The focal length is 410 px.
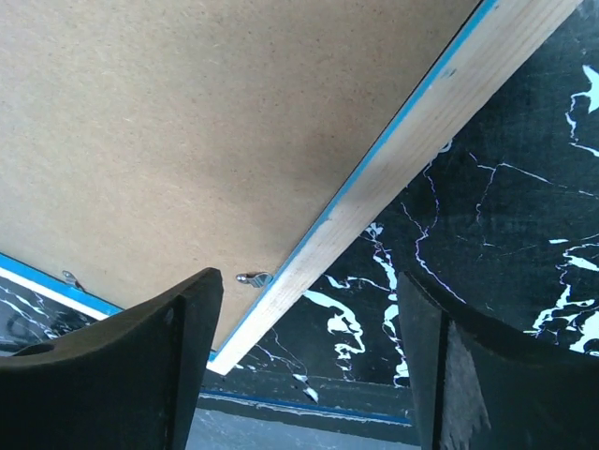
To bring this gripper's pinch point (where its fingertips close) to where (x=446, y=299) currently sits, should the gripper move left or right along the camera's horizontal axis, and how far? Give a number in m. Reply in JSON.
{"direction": "right", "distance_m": 0.037}

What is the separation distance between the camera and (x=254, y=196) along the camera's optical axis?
0.571 ft

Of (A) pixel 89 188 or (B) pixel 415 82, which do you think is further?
(A) pixel 89 188

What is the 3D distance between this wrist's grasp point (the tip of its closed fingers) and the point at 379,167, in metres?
0.047

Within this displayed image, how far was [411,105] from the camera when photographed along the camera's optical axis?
0.121 m

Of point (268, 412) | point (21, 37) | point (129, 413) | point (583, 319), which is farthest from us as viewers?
point (268, 412)

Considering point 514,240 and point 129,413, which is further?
point 514,240

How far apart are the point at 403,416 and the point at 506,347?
289 mm

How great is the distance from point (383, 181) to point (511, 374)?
9.3cm

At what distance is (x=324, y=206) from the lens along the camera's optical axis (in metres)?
0.166

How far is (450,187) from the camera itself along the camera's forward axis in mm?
146

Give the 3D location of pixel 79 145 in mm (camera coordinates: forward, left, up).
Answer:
(183, 96, 34)

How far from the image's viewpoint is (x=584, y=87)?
108mm

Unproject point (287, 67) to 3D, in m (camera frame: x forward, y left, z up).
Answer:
(0.127, 0.003, 0.049)

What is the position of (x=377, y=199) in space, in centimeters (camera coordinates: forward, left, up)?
(15.1, -3.0, 1.0)

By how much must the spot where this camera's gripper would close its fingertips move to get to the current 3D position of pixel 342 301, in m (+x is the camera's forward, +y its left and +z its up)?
(0.076, -0.021, -0.023)

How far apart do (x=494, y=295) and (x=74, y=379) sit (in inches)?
6.75

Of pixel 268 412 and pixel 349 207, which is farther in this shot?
pixel 268 412

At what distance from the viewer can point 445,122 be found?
4.80 inches

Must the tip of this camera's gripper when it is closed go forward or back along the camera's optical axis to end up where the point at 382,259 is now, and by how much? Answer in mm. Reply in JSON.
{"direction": "forward", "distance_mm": 38}

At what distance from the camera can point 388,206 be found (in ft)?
0.534

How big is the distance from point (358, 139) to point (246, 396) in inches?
13.38

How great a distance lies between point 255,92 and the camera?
0.137m

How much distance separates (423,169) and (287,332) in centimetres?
16.6

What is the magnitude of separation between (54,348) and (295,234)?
0.114 m

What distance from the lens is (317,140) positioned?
0.470ft

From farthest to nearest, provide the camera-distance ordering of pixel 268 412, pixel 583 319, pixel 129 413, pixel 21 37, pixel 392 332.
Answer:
pixel 268 412 → pixel 392 332 → pixel 583 319 → pixel 21 37 → pixel 129 413
